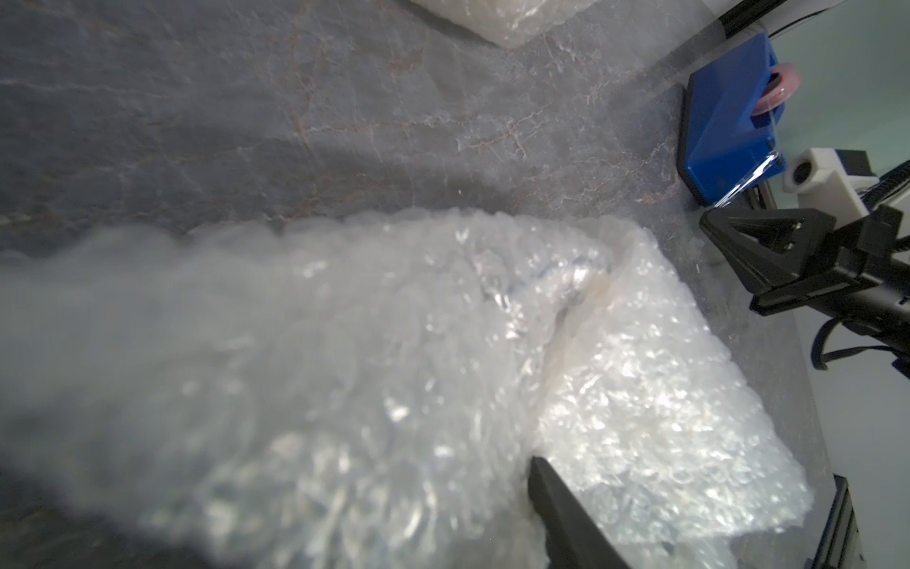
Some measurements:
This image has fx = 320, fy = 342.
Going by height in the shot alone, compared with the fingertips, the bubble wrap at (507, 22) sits higher.
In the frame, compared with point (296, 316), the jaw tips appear lower.
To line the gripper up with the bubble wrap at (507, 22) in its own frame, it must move 11.7 cm up.
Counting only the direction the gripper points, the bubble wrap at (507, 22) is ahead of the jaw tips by 8.8 cm.
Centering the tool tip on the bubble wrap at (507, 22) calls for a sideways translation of 2.1 cm to the right.
